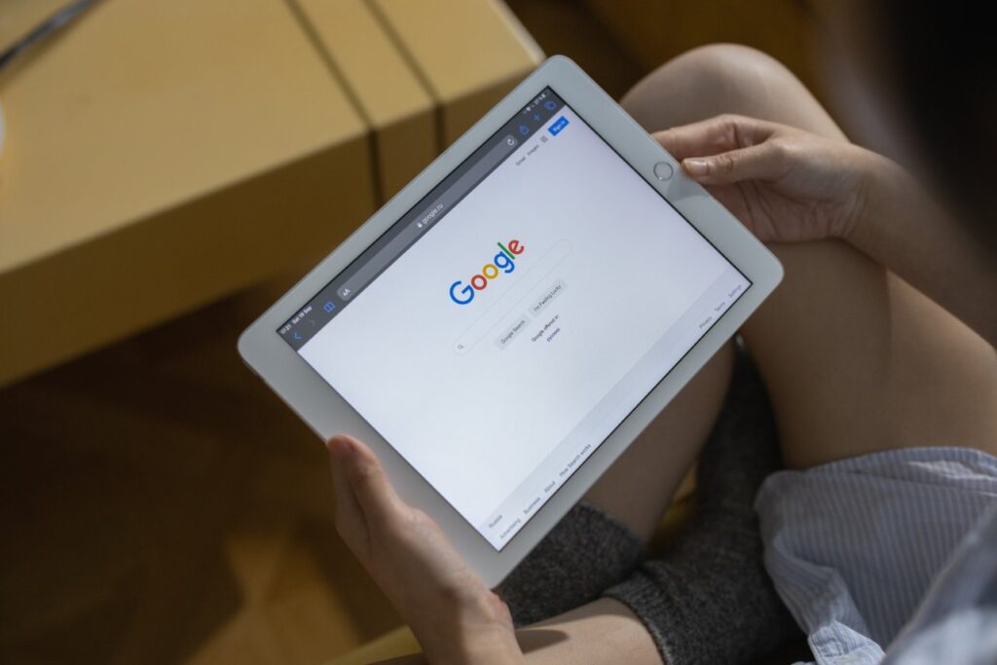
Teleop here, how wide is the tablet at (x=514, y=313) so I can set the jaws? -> 23.3 centimetres
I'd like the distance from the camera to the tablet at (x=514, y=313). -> 82.6 centimetres
